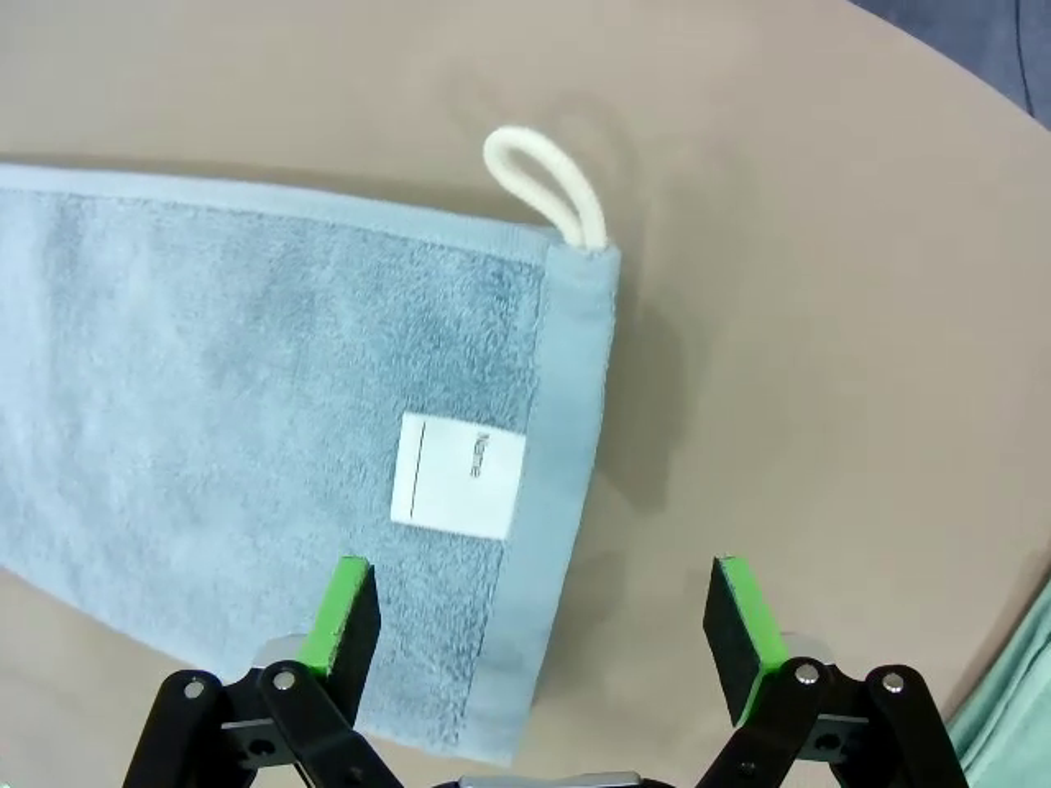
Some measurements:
How broad is the white rectangular tag located at <460, 476>?
[A] 0.013 m
[B] 0.022 m
[C] 0.056 m
[D] 0.035 m
D
Give me the depth of the white rectangular tag located at <460, 476>.
[A] 0.079 m
[B] 0.166 m
[C] 0.018 m
[D] 0.037 m
B
